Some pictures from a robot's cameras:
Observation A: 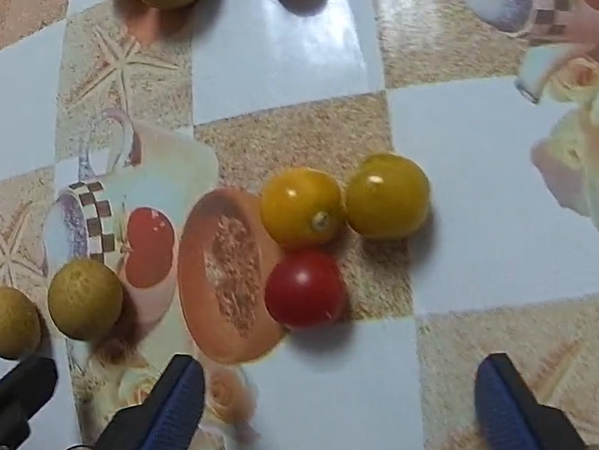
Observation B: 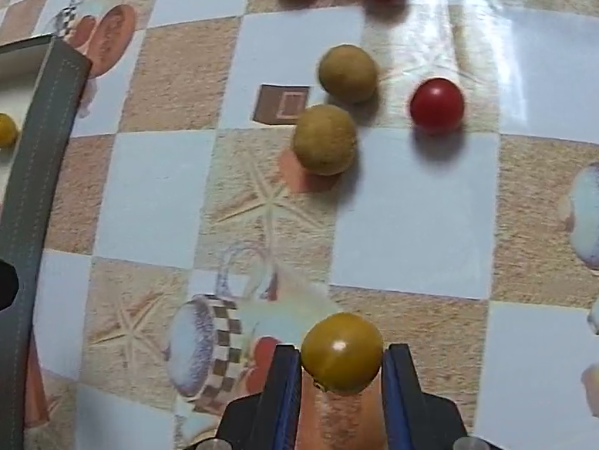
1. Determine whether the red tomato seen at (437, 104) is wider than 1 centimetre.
Yes
